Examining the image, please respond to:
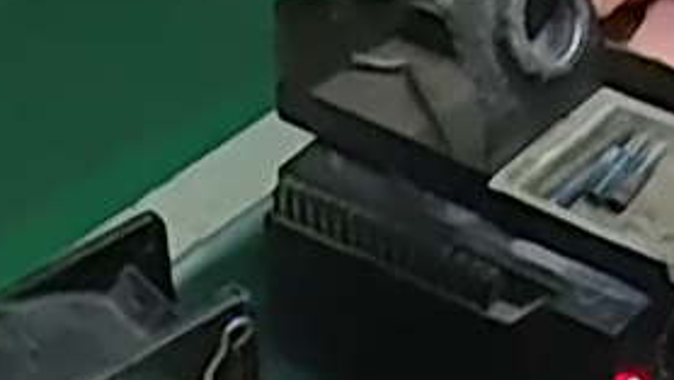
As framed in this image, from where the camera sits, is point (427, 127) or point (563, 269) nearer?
point (563, 269)

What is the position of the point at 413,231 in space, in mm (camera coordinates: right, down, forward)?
(25, 14, 491)

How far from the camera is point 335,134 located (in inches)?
20.47

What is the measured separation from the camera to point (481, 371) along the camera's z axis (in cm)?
49.4

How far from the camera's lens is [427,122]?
52.2 centimetres

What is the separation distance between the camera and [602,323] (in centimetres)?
45.1

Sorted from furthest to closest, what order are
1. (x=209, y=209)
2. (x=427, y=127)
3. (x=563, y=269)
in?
(x=209, y=209) → (x=427, y=127) → (x=563, y=269)

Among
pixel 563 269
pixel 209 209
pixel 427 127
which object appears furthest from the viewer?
pixel 209 209

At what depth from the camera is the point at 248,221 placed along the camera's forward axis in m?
0.530

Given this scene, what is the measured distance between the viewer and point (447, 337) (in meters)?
0.497

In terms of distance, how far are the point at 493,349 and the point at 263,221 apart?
0.096 meters

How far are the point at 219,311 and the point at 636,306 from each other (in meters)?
0.163

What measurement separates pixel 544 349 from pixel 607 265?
0.034 meters

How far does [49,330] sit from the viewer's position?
33.9 cm

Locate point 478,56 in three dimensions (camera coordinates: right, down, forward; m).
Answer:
(0.044, -0.042, 0.469)

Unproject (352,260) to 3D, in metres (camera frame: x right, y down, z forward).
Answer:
(0.005, 0.024, 0.506)

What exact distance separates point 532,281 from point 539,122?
5.5cm

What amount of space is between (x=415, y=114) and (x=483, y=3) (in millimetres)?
71

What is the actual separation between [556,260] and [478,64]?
0.217ft

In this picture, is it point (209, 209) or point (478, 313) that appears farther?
point (209, 209)

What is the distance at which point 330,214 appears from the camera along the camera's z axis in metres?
0.506

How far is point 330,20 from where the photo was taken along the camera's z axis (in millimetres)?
554
